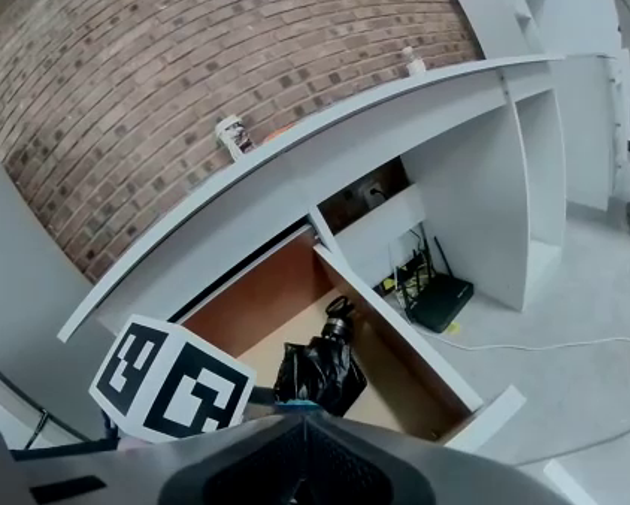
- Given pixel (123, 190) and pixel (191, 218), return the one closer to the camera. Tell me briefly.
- Pixel (191, 218) is closer to the camera.
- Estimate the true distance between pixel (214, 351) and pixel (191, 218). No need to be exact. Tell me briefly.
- roughly 6 inches
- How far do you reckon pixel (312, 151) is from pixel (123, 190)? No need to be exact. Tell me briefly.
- About 29 inches, straight-line.
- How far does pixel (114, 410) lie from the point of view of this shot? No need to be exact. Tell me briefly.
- Close to 3 inches.
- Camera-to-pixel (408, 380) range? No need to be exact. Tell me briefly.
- 9 inches from the camera.
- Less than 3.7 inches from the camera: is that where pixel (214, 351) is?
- No
